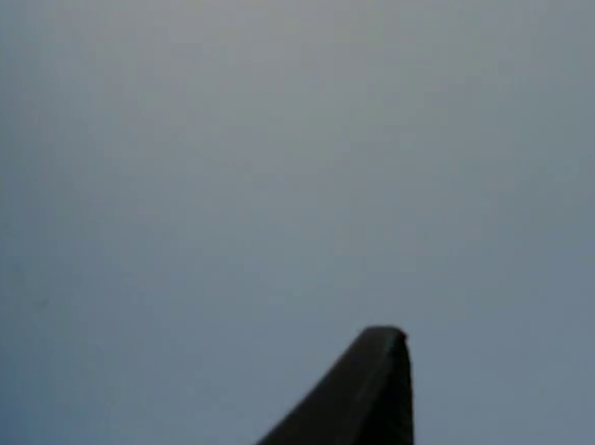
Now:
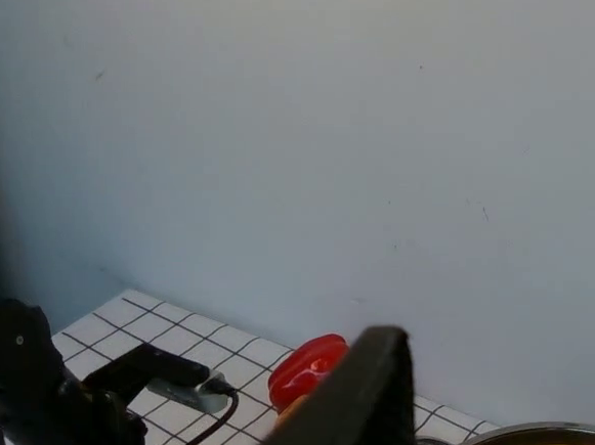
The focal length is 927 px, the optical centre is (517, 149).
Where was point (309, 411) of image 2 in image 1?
on the gripper
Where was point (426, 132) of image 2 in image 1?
hidden
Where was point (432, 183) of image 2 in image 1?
hidden
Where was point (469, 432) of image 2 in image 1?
out of view
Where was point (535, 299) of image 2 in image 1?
out of view
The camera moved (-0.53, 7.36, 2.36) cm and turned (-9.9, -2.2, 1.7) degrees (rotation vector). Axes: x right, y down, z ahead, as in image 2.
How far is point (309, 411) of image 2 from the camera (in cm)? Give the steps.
Same point in image 1: it moves with the camera, so can't triangulate
Depth by eye: about 9.2 cm
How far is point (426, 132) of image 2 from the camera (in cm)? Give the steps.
Same point in image 1: hidden, so can't triangulate
Depth by eye: about 83.2 cm
